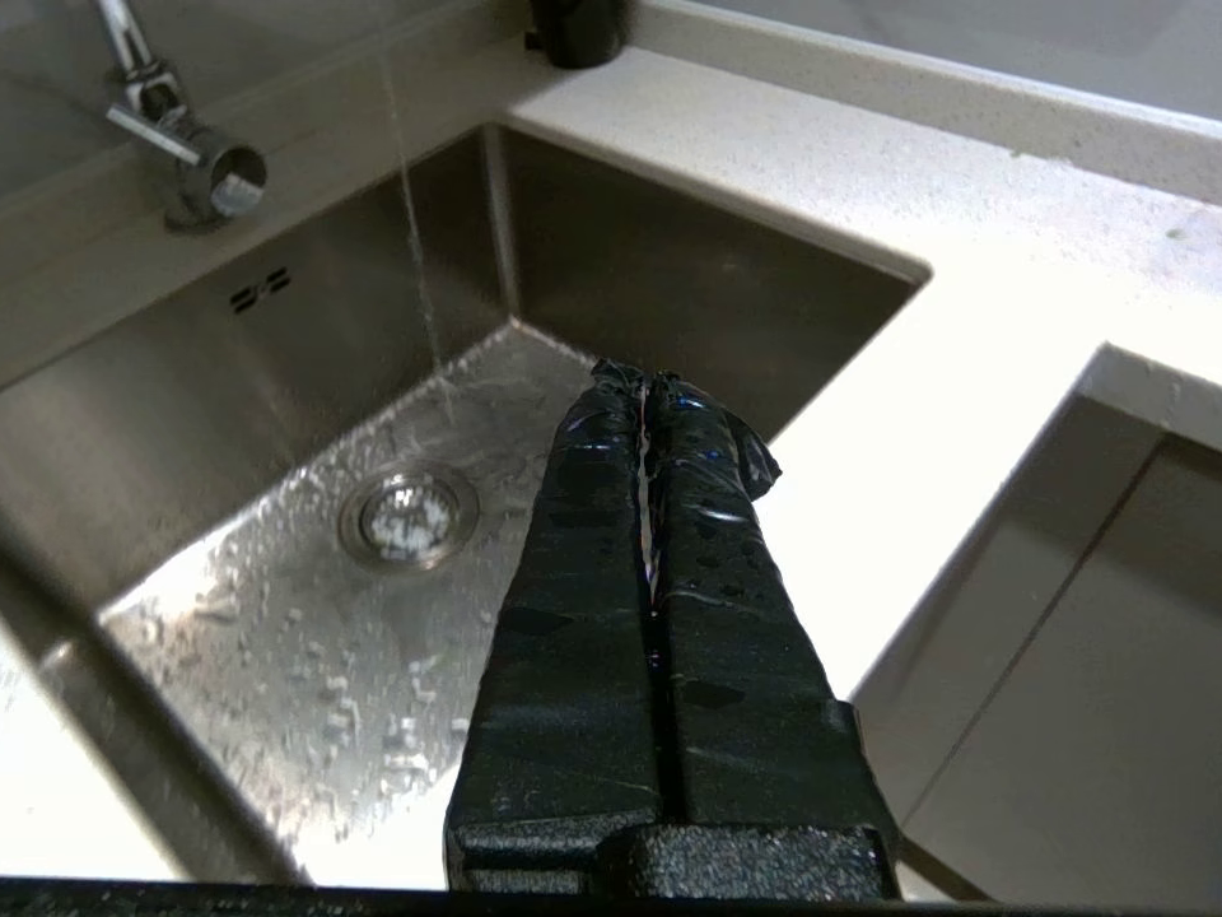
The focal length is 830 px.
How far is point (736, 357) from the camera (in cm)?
63.0
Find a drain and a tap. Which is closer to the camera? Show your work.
Drain: pixel (409, 513), depth ≈ 67.9 cm
Tap: pixel (211, 173), depth ≈ 49.6 cm
Compare the depths: 49.6 < 67.9
Answer: tap
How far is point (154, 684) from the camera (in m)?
0.604
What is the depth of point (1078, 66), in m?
0.529
